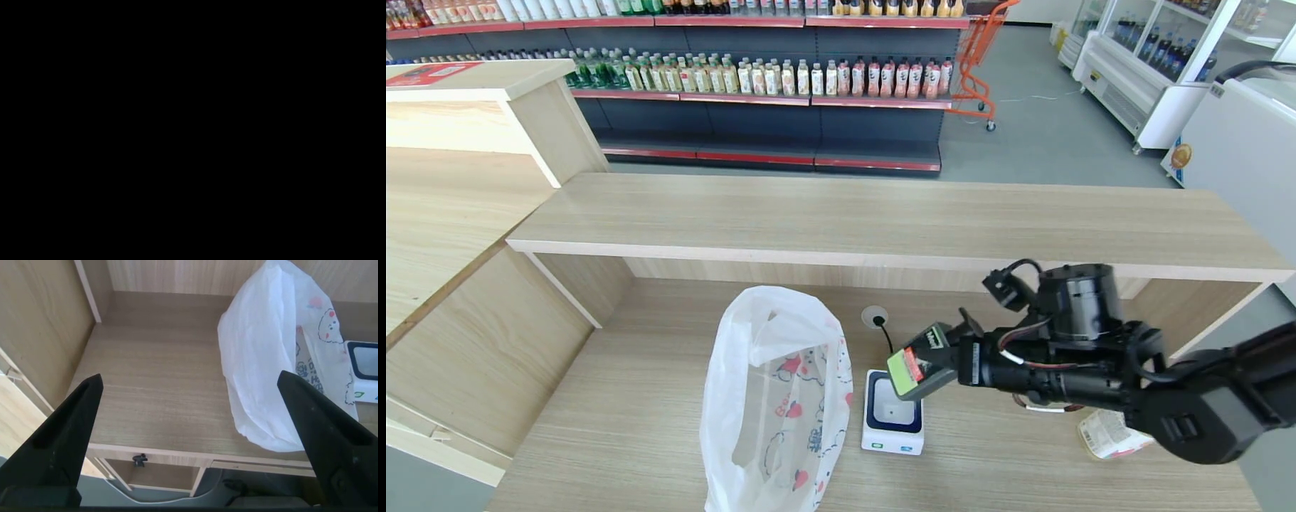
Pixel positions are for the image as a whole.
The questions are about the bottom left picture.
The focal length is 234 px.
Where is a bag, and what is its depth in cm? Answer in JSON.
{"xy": [273, 365], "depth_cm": 34.8}
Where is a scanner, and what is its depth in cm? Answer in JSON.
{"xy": [371, 365], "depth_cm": 45.0}
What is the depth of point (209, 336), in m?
0.580
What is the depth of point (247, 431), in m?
0.398
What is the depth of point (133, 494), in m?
1.043
